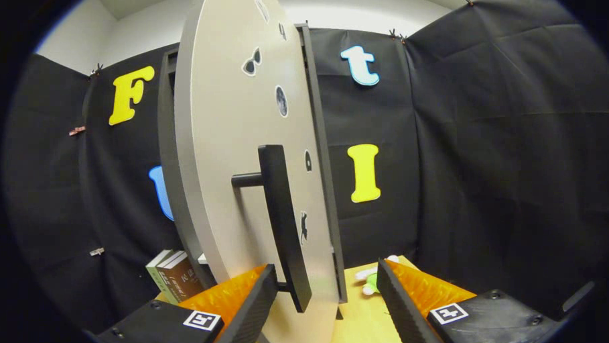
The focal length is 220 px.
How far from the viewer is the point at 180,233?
45.2 centimetres

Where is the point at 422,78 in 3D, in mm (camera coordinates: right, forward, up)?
(664, 1027, 618)

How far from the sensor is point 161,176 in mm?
823

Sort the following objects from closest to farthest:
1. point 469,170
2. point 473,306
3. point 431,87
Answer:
point 473,306
point 469,170
point 431,87

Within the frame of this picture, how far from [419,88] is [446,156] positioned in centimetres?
49.1

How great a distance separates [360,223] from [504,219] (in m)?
0.725

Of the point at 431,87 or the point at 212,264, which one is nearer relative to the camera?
the point at 212,264

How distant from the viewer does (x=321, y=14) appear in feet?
3.324

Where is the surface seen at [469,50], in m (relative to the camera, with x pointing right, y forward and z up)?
(0.733, 0.629, 0.646)

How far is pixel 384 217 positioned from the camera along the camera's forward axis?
43.37 inches

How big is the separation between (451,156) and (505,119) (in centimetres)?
38.4

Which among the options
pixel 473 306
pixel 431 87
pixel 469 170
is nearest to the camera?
pixel 473 306

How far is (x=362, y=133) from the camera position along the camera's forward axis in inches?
41.50

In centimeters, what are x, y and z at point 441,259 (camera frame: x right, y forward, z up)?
(78.5, 100.3, -59.1)

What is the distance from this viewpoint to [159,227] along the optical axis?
2.713 ft

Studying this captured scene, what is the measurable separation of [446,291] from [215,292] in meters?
0.126

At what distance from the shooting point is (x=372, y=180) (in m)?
1.076

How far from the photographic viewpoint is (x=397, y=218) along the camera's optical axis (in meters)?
1.117

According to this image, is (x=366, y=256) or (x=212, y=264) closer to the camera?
(x=212, y=264)

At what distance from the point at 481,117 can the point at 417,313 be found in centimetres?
101.1

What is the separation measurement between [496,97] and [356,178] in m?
0.804

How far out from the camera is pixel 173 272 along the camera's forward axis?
0.516m
